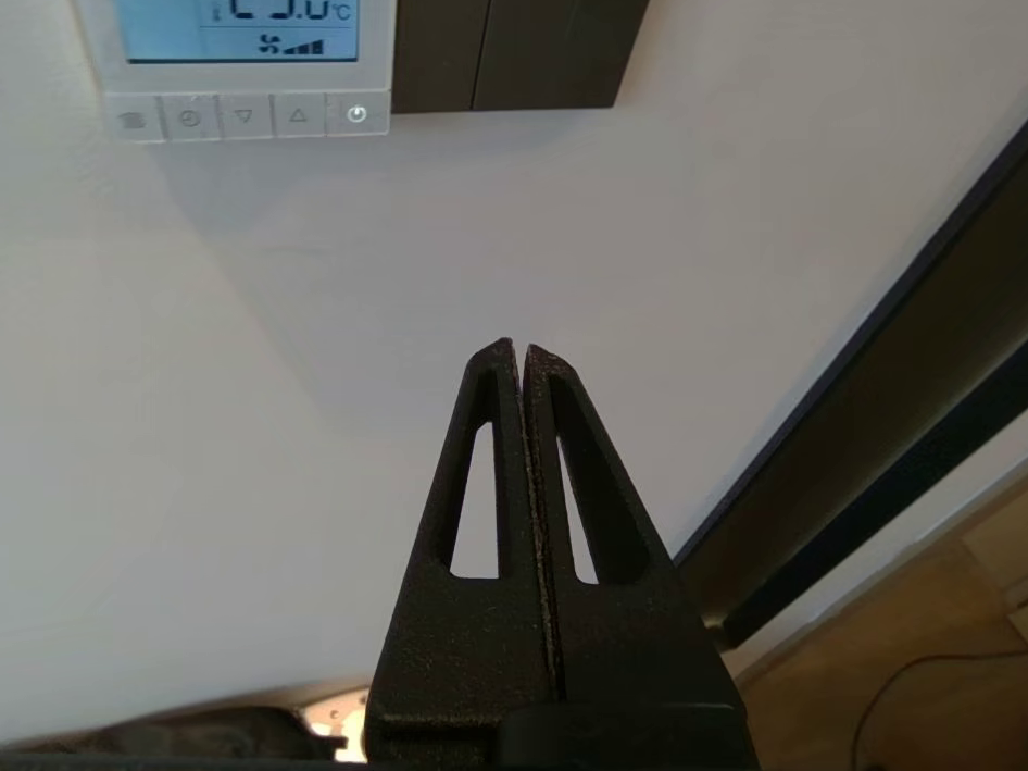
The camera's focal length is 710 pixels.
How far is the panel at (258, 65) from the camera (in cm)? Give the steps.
Actual span ≈ 8.4 cm
Edge pixels: (91, 65), (392, 65)
Span in pixels = 392 - 91 = 301 px
Depth = focal length · actual span / span in pixels = 710 · 8.4 / 301 = 19.8 cm
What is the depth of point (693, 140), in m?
0.271
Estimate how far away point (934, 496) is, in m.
0.779
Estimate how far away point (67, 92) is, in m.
0.195
